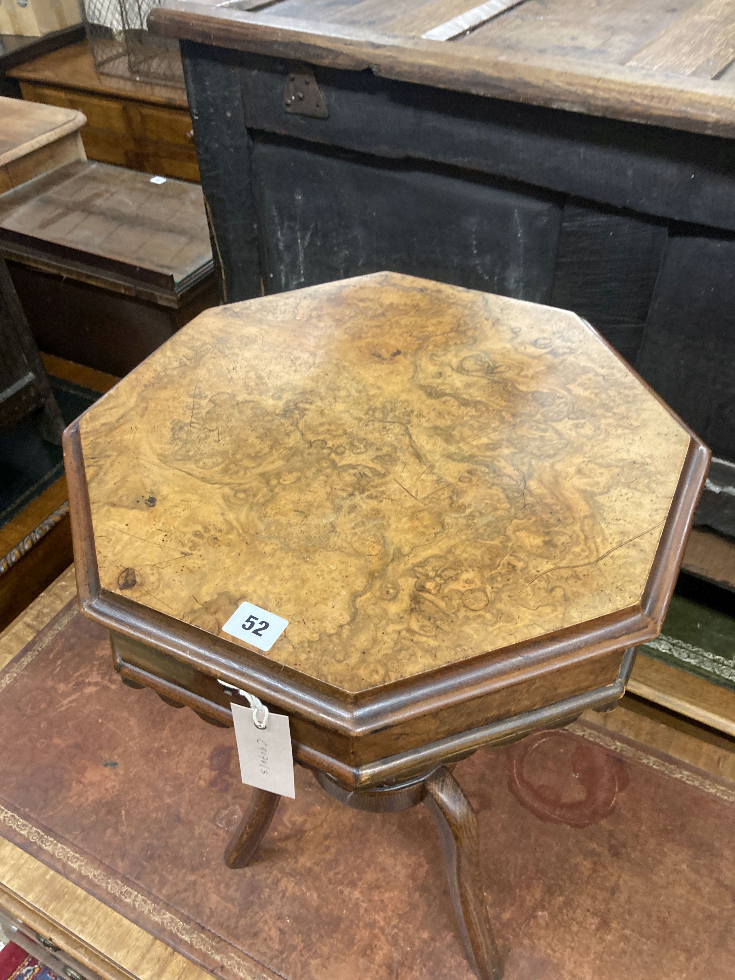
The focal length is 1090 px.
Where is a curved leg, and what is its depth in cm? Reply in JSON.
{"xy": [252, 828], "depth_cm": 93.7}
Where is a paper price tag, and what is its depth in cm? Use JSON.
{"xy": [265, 752], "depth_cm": 72.3}
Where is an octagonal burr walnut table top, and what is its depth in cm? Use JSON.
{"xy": [380, 494], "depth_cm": 76.9}
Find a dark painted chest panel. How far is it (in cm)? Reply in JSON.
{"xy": [399, 224], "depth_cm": 107.4}
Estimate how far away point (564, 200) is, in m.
0.978
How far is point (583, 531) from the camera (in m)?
0.740
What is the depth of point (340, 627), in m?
0.700
